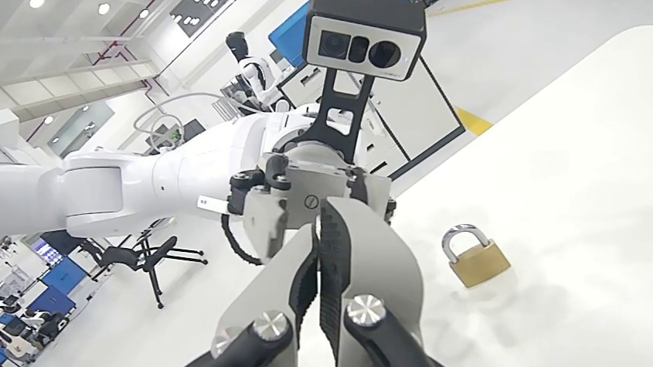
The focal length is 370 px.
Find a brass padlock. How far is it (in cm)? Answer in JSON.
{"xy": [475, 256], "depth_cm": 32.6}
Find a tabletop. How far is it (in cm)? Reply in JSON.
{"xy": [613, 300], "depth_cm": 24.0}
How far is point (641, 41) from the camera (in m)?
0.41
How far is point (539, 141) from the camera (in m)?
0.42
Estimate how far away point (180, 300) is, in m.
3.30
